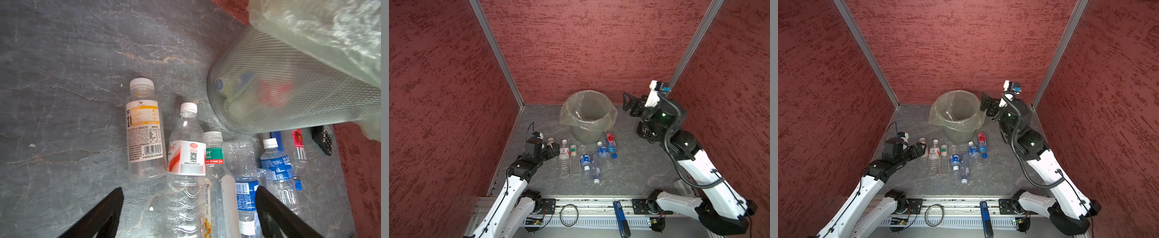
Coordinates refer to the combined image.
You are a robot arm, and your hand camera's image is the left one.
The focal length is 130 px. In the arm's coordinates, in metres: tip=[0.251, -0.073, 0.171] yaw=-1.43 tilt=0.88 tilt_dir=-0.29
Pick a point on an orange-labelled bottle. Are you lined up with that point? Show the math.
Orange-labelled bottle: at (144, 132)
Going straight down, the gripper lands at: (155, 178)
Gap right in the picture ≈ -0.021 m
Gap up in the picture ≈ 0.060 m
Picture right, in the arm's axes = (cos(yaw), sin(yaw)) = (cos(-1.43), sin(-1.43)) = (0.140, -0.990)
Picture up, in the arm's axes = (-sin(yaw), cos(yaw)) = (0.990, 0.140)
Move = gap right × picture right + gap up × picture up = -0.021 × (0.140, -0.990) + 0.060 × (0.990, 0.140) = (0.056, 0.029) m
Target = tip + move = (0.251, -0.073) + (0.056, 0.029) = (0.307, -0.044) m
Distance to move = √(0.056² + 0.029²) = 0.063 m
Lined up (within 0.02 m)? 0.063 ≥ 0.02, so no
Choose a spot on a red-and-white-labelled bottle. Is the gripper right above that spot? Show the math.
Red-and-white-labelled bottle: at (186, 156)
Going straight down, the gripper lands at: (155, 178)
Gap right in the picture ≈ 0.045 m
Gap up in the picture ≈ 0.028 m
Picture right, in the arm's axes = (cos(yaw), sin(yaw)) = (cos(-1.43), sin(-1.43)) = (0.140, -0.990)
Picture up, in the arm's axes = (-sin(yaw), cos(yaw)) = (0.990, 0.140)
Move = gap right × picture right + gap up × picture up = 0.045 × (0.140, -0.990) + 0.028 × (0.990, 0.140) = (0.034, -0.041) m
Target = tip + move = (0.251, -0.073) + (0.034, -0.041) = (0.285, -0.114) m
Distance to move = √(0.034² + (-0.041)²) = 0.053 m
Lined up (within 0.02 m)? 0.053 ≥ 0.02, so no
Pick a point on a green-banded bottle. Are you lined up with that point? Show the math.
Green-banded bottle: at (214, 154)
Going straight down, the gripper lands at: (155, 178)
Gap right in the picture ≈ 0.110 m
Gap up in the picture ≈ 0.033 m
Picture right, in the arm's axes = (cos(yaw), sin(yaw)) = (cos(-1.43), sin(-1.43)) = (0.140, -0.990)
Picture up, in the arm's axes = (-sin(yaw), cos(yaw)) = (0.990, 0.140)
Move = gap right × picture right + gap up × picture up = 0.110 × (0.140, -0.990) + 0.033 × (0.990, 0.140) = (0.048, -0.104) m
Target = tip + move = (0.251, -0.073) + (0.048, -0.104) = (0.299, -0.177) m
Distance to move = √(0.048² + (-0.104)²) = 0.115 m
Lined up (within 0.02 m)? 0.115 ≥ 0.02, so no
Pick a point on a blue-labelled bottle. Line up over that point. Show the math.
Blue-labelled bottle: at (275, 165)
Going straight down, the gripper lands at: (155, 178)
Gap right in the picture ≈ 0.282 m
Gap up in the picture ≈ 0.014 m
Picture right, in the arm's axes = (cos(yaw), sin(yaw)) = (cos(-1.43), sin(-1.43)) = (0.140, -0.990)
Picture up, in the arm's axes = (-sin(yaw), cos(yaw)) = (0.990, 0.140)
Move = gap right × picture right + gap up × picture up = 0.282 × (0.140, -0.990) + 0.014 × (0.990, 0.140) = (0.053, -0.277) m
Target = tip + move = (0.251, -0.073) + (0.053, -0.277) = (0.304, -0.350) m
Distance to move = √(0.053² + (-0.277)²) = 0.282 m
Lined up already (within 0.02 m)? 0.282 ≥ 0.02, so no
